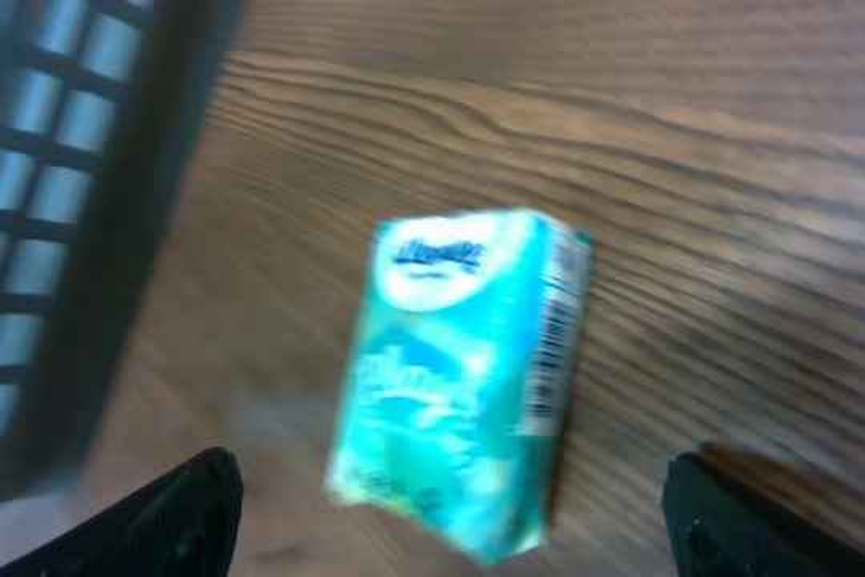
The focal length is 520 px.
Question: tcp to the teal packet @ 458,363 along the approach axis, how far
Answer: About 2.2cm.

